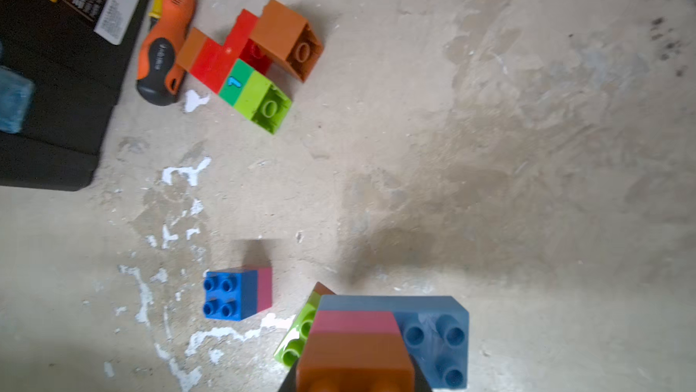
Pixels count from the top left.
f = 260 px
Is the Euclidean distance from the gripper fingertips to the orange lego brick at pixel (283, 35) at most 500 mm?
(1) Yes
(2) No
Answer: 1
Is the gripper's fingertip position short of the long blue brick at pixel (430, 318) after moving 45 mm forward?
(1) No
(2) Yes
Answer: 1
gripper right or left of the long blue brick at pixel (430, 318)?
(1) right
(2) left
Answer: 2
